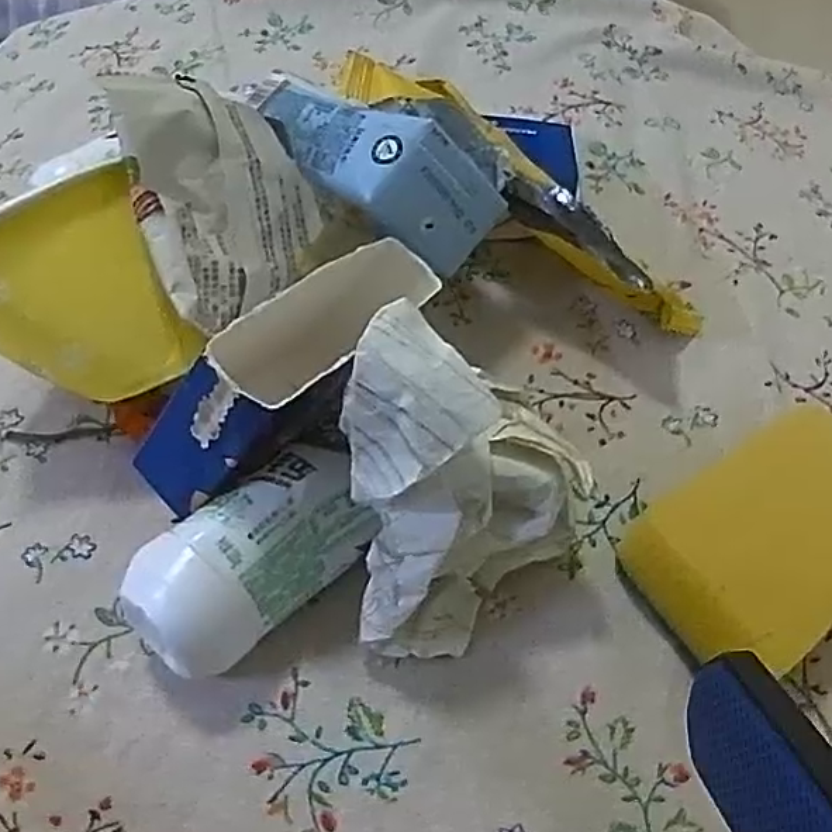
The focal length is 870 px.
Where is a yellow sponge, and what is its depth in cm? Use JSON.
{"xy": [766, 545], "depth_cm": 21.8}
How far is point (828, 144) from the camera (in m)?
0.41
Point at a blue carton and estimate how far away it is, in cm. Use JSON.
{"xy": [392, 164], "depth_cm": 26.1}
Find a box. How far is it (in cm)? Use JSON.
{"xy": [266, 380], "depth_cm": 20.3}
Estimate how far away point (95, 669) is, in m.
0.23
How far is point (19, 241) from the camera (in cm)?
23.9
